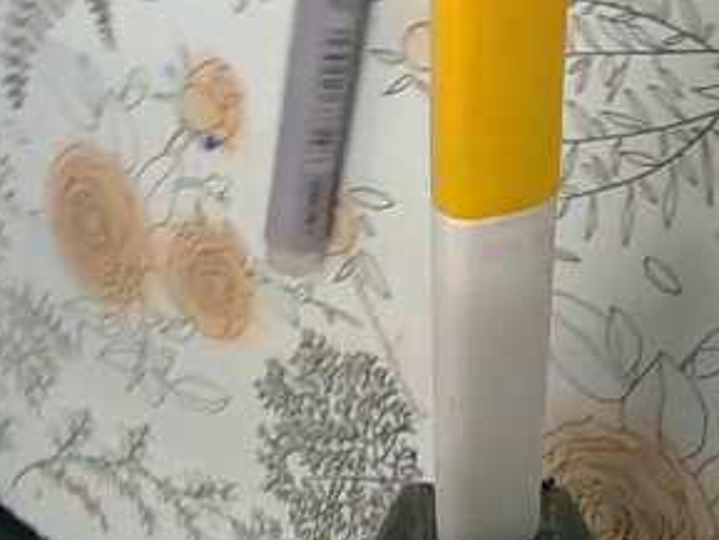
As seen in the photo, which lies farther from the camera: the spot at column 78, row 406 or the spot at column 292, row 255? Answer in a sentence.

Between the spot at column 78, row 406 and the spot at column 292, row 255, the one lying at greater depth is the spot at column 78, row 406.

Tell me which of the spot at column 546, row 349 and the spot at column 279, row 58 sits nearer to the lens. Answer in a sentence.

Comparing how far the spot at column 546, row 349 and the spot at column 279, row 58 are from the camera, the nearer is the spot at column 546, row 349.

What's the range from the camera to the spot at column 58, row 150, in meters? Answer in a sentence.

The spot at column 58, row 150 is at a depth of 0.255 m.

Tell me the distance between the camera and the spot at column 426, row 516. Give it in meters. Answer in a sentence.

Along the camera's viewing axis, the spot at column 426, row 516 is 0.125 m out.

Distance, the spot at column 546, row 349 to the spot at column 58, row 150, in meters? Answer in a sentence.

The spot at column 546, row 349 and the spot at column 58, row 150 are 0.182 m apart.

